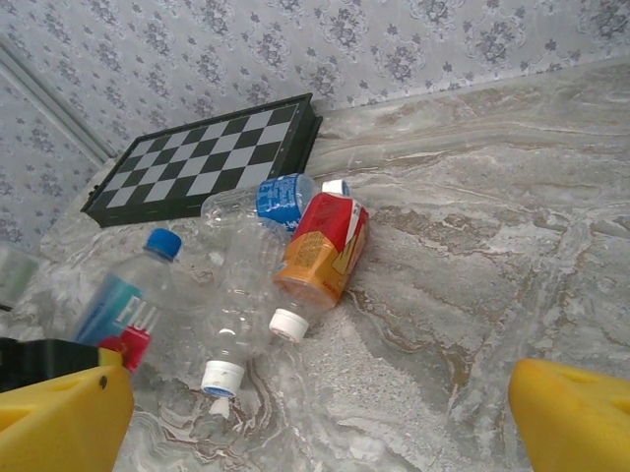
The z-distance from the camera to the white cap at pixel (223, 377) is 30 cm.
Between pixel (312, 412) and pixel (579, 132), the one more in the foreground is pixel (312, 412).
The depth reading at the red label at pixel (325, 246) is 32 cm.
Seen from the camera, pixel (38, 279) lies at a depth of 59 cm.
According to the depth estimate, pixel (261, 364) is 34 cm from the camera.
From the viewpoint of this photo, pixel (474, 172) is 39 cm away.
